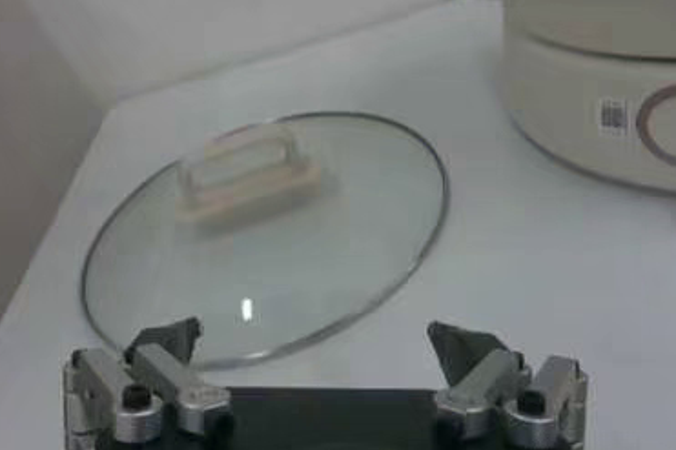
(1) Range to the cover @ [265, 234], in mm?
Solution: About 425 millimeters
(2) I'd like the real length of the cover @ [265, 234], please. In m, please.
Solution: About 0.273 meters
